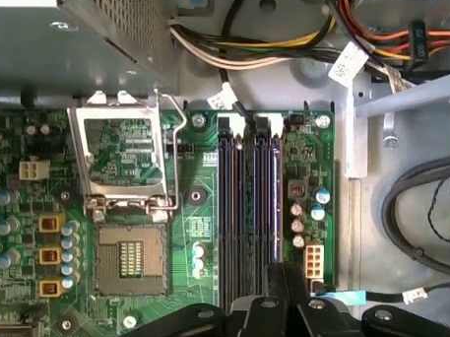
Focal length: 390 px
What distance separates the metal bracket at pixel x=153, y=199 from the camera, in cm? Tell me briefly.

I'd say 21.8 cm.

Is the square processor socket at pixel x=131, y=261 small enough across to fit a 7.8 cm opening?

Yes

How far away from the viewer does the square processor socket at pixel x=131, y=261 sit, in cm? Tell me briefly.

About 22.3 cm.

